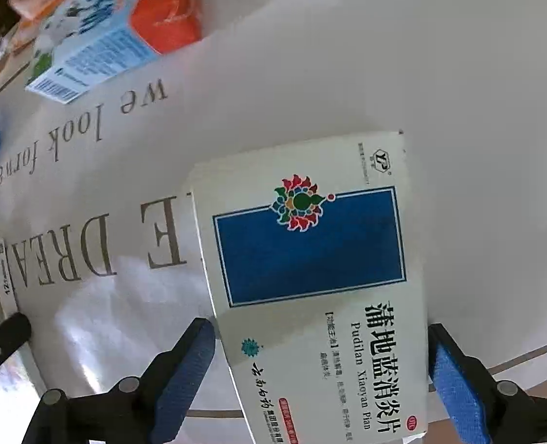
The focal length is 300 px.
### How far is it from the red packet at (168, 5) over to pixel (354, 359)? In centimetres, please.
Approximately 12.3 centimetres.

### How far is it from pixel (372, 334) over to pixel (484, 293)? In centimetres, please.
Approximately 4.6 centimetres.

### How far is it from pixel (380, 333) over to pixel (322, 405)? In centimetres, please.
Approximately 2.9 centimetres.

### How far is it from pixel (507, 213) over to pixel (106, 254)? In centimetres, please.
Approximately 14.7 centimetres.

### what depth is pixel (322, 405) at
In centimetres, please.
Depth: 7.8 centimetres.

### Pixel (106, 254) and pixel (380, 333): which one is nearer to the camera?
Pixel (380, 333), by the look of it.

### Is the red packet at (168, 5) less than 4 centimetres from the camera?
no

### Range to pixel (372, 334)? In centimetres, please.
Maybe 7.5 centimetres.

